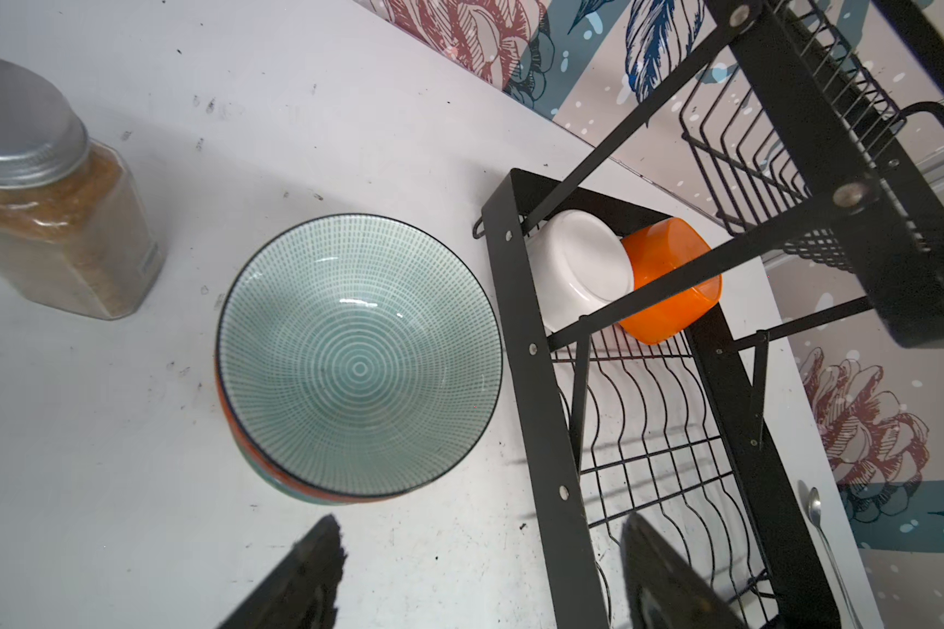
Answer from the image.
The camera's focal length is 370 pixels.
[request] Which way should the spice jar slide to reach the farther side edge of the photo, left or right?
[reply] right
[request] Were the spice jar dragged directly away from the gripper, would it drift right or left in this view?
[reply] left
[request] Should a planner that only sees the left half of the picture be able to grasp the orange bowl at pixel (664,244)?
[reply] no
